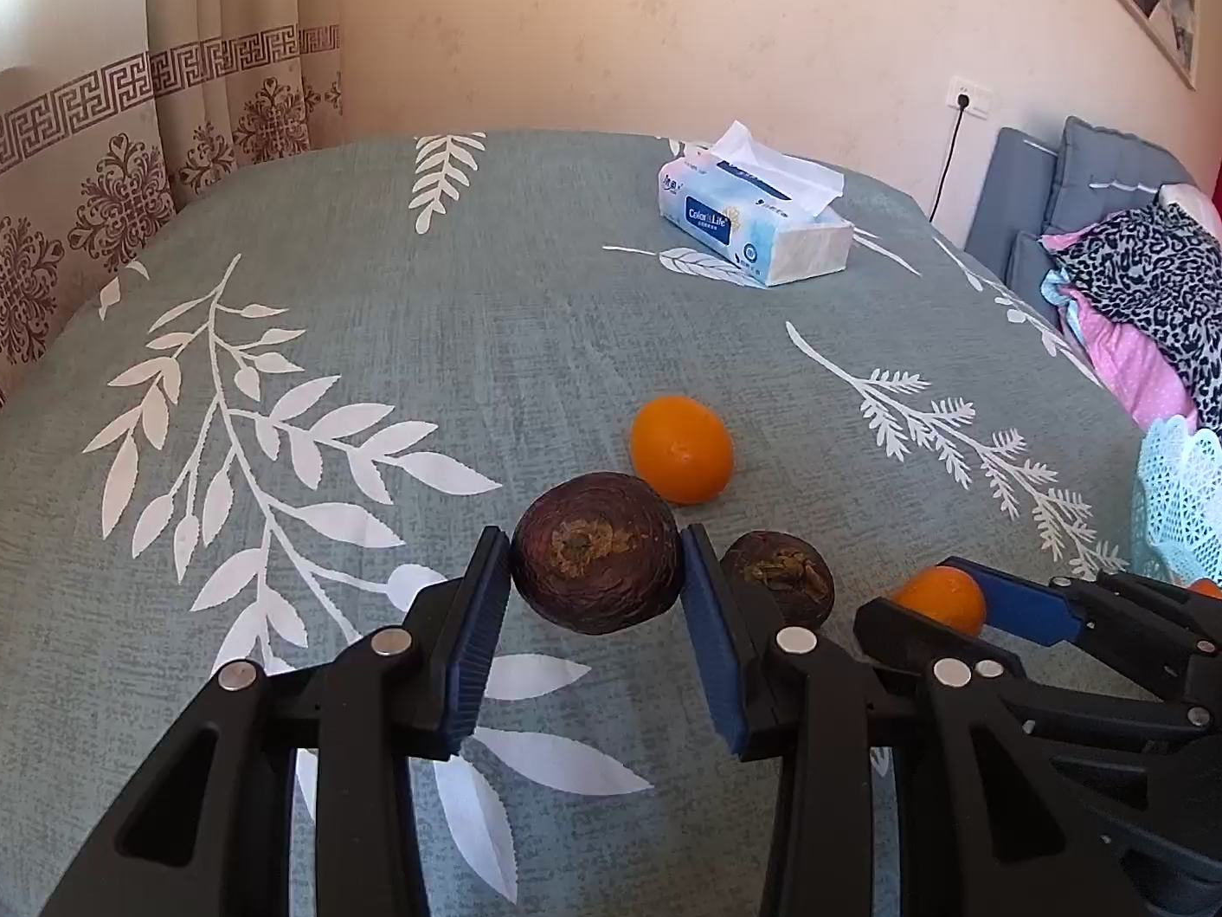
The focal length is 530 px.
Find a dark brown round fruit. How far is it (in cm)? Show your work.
Location: (596, 545)
Edges: (571, 480), (620, 629)
Size in the image = sqrt((620 - 571)^2 + (629 - 480)^2) = 157 px
True size ≈ 3.7 cm
Depth = focal length * true size / size in the image = 530 * 3.7 / 157 = 12.5 cm
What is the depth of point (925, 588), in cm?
13.7
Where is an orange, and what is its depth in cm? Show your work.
Location: (683, 451)
Edges: (681, 396), (681, 503)
Size in the image = 503 - 396 = 107 px
True size ≈ 4.0 cm
Depth = focal length * true size / size in the image = 530 * 4.0 / 107 = 19.8 cm
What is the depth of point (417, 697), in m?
0.07
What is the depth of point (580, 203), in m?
0.40
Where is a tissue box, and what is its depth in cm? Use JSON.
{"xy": [721, 205], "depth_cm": 33.7}
